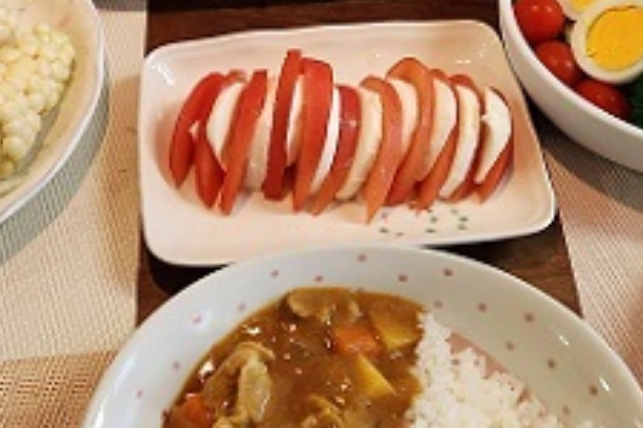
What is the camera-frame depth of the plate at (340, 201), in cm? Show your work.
Edges: (137, 159), (532, 122)
True span across the line of sight: about 17.0 cm
Apparent span = sqrt((532 - 137)^2 + (159 - 122)^2) = 397 px
Focal length: about 1090 px
Distance from the camera = focal length * true span / apparent span = 1090 * 17.0 / 397 = 46.7 cm
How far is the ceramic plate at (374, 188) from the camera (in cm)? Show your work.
Edges: (137, 159), (532, 122)
True span across the line of sight: about 17.0 cm
Apparent span = sqrt((532 - 137)^2 + (159 - 122)^2) = 397 px
Distance from the camera = focal length * true span / apparent span = 1090 * 17.0 / 397 = 46.7 cm
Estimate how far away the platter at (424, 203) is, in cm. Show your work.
Edges: (137, 161), (532, 122)
True span across the line of sight: about 17.0 cm
Apparent span = sqrt((532 - 137)^2 + (161 - 122)^2) = 397 px
Distance from the camera = focal length * true span / apparent span = 1090 * 17.0 / 397 = 46.7 cm
